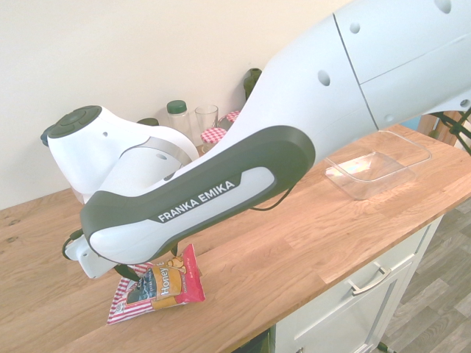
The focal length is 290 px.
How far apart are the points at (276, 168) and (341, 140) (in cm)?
6.3
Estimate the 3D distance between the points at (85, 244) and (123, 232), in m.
0.196
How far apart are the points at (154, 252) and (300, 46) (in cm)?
23.6
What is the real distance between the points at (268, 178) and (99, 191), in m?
0.184
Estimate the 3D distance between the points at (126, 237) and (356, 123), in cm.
23.0
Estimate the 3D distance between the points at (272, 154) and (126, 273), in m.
0.422
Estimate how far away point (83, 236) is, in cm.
43.3
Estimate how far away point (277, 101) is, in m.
0.226
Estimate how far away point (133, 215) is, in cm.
27.0
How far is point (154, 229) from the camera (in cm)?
27.7
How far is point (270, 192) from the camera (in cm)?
24.6
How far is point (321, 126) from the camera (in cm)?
22.7
